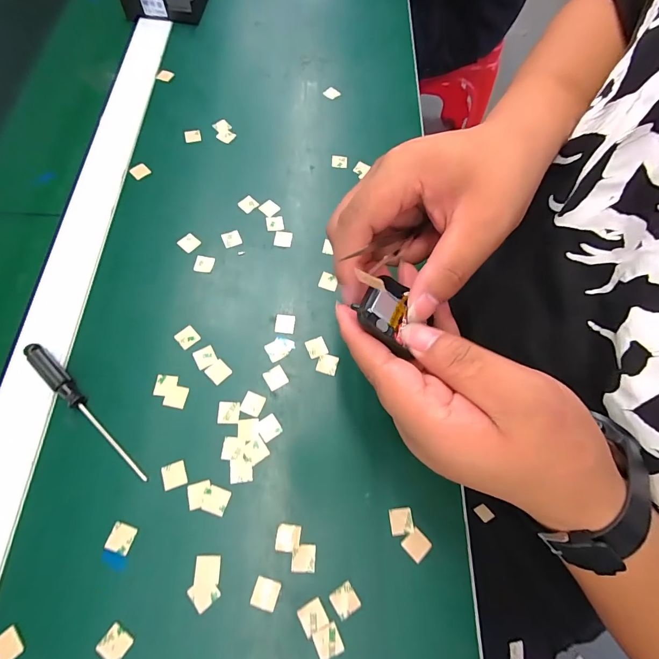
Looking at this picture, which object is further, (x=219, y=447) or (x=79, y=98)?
(x=79, y=98)

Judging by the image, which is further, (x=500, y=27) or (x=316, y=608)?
(x=500, y=27)

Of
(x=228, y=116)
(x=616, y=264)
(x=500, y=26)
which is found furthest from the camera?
(x=500, y=26)

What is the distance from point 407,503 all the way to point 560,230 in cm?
20.8

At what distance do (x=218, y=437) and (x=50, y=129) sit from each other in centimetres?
35.6

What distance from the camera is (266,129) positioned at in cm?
39.6

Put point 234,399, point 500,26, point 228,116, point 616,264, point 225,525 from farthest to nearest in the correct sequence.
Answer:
point 500,26
point 228,116
point 234,399
point 225,525
point 616,264

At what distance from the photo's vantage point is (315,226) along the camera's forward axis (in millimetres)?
348

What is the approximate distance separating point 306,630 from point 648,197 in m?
0.32

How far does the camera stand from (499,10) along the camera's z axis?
0.84 metres

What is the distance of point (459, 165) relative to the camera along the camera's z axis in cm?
19.3

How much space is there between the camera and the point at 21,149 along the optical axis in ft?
1.18

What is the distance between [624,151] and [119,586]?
38.7 centimetres

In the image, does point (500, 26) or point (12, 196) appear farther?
point (500, 26)

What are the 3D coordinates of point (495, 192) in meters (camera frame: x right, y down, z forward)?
(0.086, -0.071, 0.191)

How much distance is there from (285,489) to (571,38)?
1.307 ft

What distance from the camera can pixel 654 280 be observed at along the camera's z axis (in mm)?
192

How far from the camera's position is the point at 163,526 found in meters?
0.24

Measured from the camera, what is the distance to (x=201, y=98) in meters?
0.40

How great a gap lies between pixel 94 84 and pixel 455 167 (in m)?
0.43

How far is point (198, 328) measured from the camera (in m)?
0.30

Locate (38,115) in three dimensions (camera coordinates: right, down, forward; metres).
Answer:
(-0.291, -0.214, 0.371)

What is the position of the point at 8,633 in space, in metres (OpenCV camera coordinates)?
(-0.189, 0.179, 0.219)
